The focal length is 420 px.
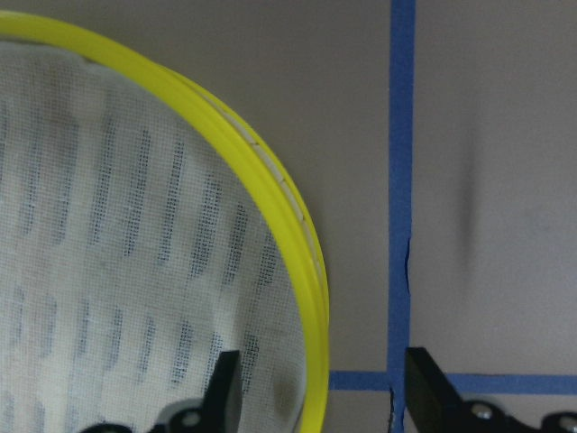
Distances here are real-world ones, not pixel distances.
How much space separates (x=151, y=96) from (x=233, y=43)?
45mm

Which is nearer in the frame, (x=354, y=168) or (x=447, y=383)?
(x=447, y=383)

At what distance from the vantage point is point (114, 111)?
154 millimetres

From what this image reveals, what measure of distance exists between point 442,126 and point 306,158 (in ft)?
0.191

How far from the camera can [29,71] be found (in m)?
0.150

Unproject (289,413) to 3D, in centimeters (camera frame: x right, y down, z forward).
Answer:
(-0.2, 7.9, 16.4)

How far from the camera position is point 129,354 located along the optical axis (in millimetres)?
171

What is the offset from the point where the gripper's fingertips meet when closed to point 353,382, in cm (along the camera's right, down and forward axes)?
(1.7, 1.9, 3.5)

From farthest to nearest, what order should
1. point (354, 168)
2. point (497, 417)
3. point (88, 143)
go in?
point (354, 168), point (88, 143), point (497, 417)

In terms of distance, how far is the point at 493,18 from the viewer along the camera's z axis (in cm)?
16.5

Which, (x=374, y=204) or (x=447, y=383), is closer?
(x=447, y=383)

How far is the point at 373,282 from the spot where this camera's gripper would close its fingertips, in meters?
0.047

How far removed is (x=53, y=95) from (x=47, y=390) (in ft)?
0.401

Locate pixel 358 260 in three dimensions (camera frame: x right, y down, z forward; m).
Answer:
(0.029, 0.021, 0.185)

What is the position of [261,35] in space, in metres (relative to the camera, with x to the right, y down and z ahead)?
(-0.014, -0.073, 0.171)

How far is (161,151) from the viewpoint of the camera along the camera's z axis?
0.156 m

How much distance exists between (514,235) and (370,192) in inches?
2.56

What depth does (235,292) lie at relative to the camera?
16.4cm

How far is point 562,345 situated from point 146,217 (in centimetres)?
18.9

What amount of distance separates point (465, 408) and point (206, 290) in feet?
0.326

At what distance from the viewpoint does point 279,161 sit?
17.8 cm

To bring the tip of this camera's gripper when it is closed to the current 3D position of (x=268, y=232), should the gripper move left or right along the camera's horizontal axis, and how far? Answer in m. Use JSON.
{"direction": "left", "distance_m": 0.020}

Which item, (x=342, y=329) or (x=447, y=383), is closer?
(x=447, y=383)

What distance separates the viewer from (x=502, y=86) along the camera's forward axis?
0.557 feet

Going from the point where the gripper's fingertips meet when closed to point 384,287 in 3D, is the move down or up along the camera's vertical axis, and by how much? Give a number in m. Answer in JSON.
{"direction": "up", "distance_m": 0.027}

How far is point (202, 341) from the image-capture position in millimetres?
168

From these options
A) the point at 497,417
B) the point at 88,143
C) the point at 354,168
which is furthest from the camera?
the point at 354,168
